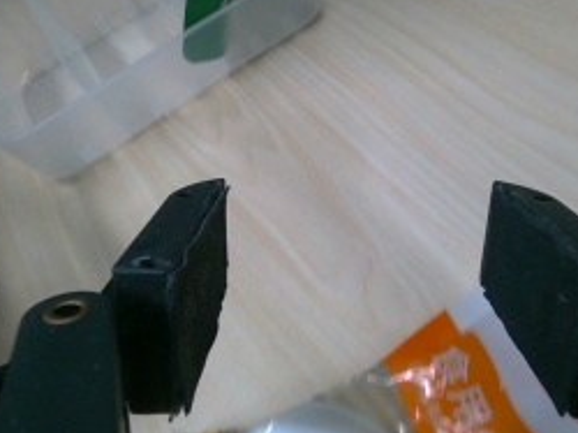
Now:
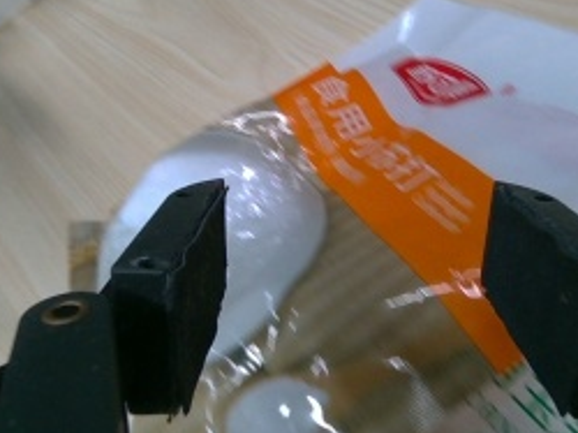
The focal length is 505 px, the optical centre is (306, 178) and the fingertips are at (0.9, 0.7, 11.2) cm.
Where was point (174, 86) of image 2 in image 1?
[271, 279]
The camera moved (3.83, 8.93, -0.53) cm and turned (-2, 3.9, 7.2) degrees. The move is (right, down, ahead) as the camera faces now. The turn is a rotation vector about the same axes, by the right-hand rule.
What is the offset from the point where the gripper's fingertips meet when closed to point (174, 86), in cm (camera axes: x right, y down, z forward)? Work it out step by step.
Match in image 1: (271, 279)
Lens distortion: small
Corrected for the turn = (271, 279) rotated by (2, -3.9, -7.2) degrees = (249, 267)
Disparity in y = 267 − 86 = 181 px
Pixels from centre = 267 − 178 = 89 px
Depth = (focal length × move down − pixels from centre × move ahead) / disparity = (505 × 8.93 − 89 × (-0.53)) / 181 = (4509.65 − (-47.17)) / 181 = 4556.82 / 181 = 25.2 cm
Right of the camera = (x − centre x) × depth / focal length = (174 − 306) × 25.2 / 505 = -6.6 cm
Down from the camera = (y − centre y) × depth / focal length = (86 − 178) × 25.2 / 505 = -4.6 cm
From the fingertips = (right, down, depth) − fingertips = (-6.6, -4.6, 25.2) − (0.9, 0.7, 11.2) = (-7.5, -5.3, 14.0) cm
Would the fingertips close on that exact spot? no
